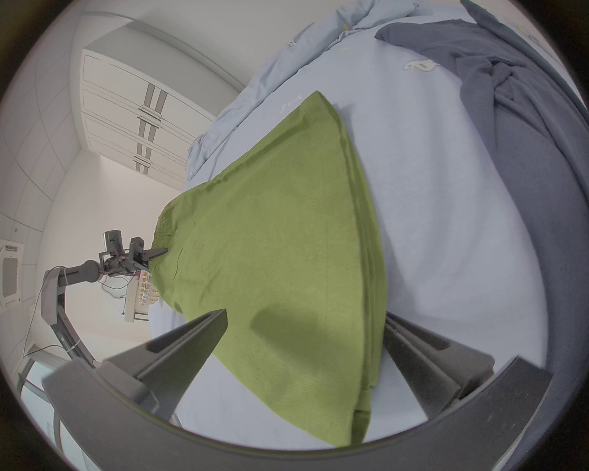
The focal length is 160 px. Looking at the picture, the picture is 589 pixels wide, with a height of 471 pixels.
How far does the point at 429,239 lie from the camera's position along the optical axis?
0.224 feet

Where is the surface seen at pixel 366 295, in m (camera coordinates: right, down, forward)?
(0.037, 0.031, 0.074)

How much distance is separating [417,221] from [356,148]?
0.080m

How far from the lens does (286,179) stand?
146mm

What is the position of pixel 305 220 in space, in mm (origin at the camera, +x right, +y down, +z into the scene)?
(9, -11, 116)

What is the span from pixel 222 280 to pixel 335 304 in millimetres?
115

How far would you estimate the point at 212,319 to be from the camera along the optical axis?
0.076 metres

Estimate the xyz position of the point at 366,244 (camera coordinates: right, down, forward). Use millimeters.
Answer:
(41, 5, 86)

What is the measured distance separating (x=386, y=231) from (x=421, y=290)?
0.125ft

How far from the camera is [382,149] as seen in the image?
10.2 centimetres

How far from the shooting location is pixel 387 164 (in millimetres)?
96

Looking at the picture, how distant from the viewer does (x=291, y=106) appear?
0.235 m

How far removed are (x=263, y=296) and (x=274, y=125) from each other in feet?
0.913

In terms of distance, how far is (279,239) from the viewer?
126mm

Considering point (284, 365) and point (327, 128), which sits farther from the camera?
point (327, 128)

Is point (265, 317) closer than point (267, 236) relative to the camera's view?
Yes

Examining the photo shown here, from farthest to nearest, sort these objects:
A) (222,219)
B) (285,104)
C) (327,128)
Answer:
(285,104), (222,219), (327,128)

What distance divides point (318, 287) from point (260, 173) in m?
0.140

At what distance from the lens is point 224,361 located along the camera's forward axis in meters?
0.104

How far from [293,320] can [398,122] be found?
16.8 centimetres

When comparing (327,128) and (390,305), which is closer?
(390,305)

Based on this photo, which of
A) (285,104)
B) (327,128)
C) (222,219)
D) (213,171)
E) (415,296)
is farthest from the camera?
(213,171)

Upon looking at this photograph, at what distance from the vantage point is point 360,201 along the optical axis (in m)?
0.097
